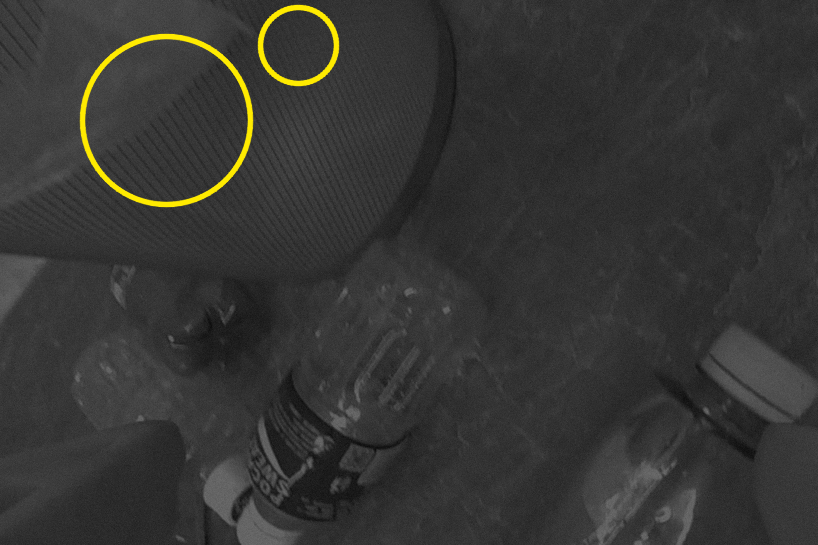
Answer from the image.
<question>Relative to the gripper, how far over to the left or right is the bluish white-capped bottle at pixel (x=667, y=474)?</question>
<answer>7.5 cm to the right</answer>
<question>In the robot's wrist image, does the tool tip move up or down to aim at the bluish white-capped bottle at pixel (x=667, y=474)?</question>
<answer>down</answer>
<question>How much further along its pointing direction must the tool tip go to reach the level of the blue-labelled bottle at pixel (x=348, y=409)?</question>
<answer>about 11.2 cm</answer>
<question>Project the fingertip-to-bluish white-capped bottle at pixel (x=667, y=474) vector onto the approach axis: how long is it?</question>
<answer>about 8.4 cm</answer>
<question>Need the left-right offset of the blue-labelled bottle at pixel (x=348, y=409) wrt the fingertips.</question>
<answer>5.1 cm to the left</answer>
